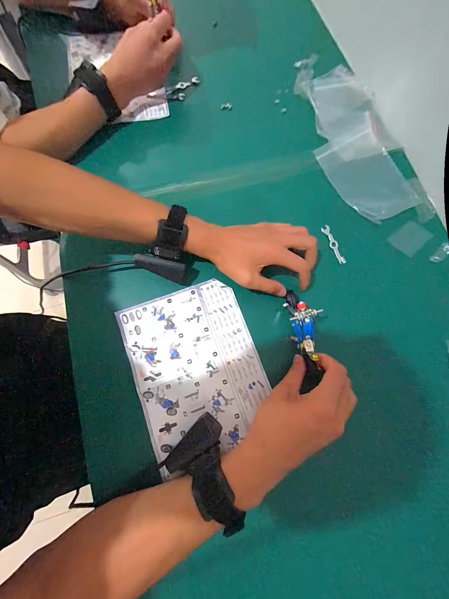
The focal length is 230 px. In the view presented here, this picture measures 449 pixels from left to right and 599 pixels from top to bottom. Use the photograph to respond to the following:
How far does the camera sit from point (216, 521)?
0.23 m

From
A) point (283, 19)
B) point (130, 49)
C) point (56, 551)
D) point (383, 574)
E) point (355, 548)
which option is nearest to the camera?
point (56, 551)

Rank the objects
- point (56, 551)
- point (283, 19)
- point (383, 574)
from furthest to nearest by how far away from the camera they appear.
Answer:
point (283, 19) > point (383, 574) > point (56, 551)

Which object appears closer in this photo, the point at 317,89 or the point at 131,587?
the point at 131,587

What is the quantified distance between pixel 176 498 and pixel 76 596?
105mm

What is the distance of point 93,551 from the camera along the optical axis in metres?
0.23

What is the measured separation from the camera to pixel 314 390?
25.3 centimetres

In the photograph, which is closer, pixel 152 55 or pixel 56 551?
pixel 56 551

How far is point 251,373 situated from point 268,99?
1.622 feet

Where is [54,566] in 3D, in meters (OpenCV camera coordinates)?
(-0.164, 0.257, 0.223)

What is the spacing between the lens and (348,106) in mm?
449

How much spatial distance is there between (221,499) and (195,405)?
0.339 feet

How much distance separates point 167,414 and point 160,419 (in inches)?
0.41

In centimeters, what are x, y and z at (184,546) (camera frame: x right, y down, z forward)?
(-3.9, 24.1, 22.6)

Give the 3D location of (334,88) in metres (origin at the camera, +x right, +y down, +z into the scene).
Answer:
(0.207, -0.394, 0.446)

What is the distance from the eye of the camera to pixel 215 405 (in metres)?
0.31

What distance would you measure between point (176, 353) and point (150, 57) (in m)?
0.47

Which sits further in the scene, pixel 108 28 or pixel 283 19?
pixel 283 19

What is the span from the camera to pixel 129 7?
16.86 inches

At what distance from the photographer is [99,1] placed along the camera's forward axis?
0.43 meters

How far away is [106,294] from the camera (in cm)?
35.6

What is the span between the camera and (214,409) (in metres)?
0.31

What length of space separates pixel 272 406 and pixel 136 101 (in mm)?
541
